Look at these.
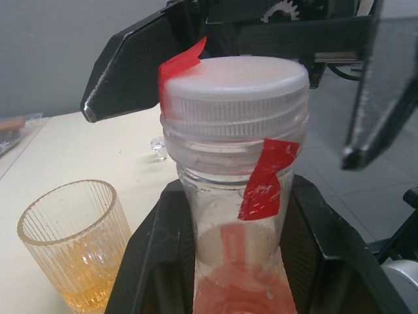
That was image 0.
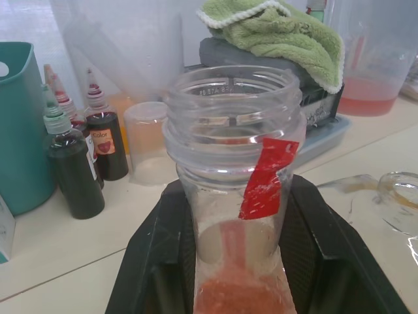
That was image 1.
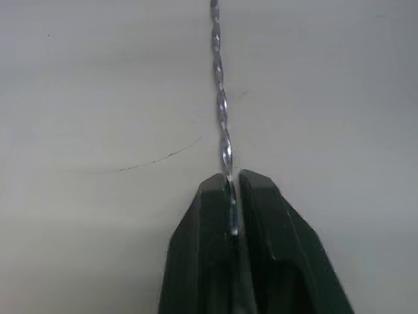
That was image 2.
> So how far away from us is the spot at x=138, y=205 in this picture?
About 9.9cm
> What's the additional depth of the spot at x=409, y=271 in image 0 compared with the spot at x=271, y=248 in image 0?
About 23.1cm
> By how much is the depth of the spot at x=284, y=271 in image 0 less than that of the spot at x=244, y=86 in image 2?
3.7cm
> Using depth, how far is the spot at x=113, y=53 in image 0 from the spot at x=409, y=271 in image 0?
About 39.1cm
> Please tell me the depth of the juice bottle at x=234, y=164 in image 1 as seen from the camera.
About 6.0cm
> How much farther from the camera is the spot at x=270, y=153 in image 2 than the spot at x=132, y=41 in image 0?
2.0cm
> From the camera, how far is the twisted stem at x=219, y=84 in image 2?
About 11.4cm
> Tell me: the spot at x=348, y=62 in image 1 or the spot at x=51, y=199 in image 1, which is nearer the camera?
The spot at x=51, y=199 in image 1
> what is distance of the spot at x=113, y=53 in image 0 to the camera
About 7.7cm
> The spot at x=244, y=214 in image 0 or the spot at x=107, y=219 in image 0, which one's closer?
The spot at x=244, y=214 in image 0
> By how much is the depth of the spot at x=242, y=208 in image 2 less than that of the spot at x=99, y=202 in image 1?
19.2cm
